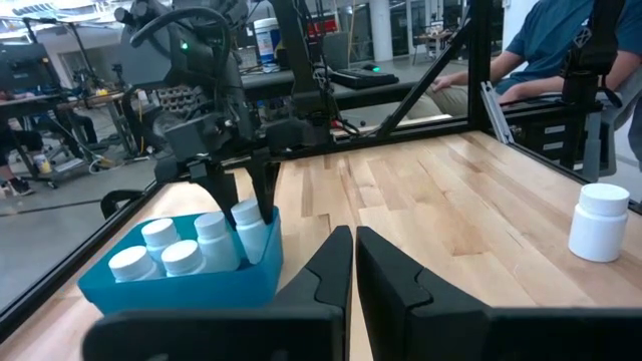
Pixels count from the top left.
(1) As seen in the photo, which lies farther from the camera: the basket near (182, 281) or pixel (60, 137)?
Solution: Pixel (60, 137)
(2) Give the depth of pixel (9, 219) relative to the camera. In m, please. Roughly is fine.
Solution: 2.85 metres
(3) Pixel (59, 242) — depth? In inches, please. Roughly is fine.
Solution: 91 inches
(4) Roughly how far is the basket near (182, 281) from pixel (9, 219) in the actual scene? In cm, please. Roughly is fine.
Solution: 369 centimetres
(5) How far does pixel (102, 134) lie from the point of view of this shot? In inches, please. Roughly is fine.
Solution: 150 inches
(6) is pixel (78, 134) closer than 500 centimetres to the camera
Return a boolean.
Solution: True
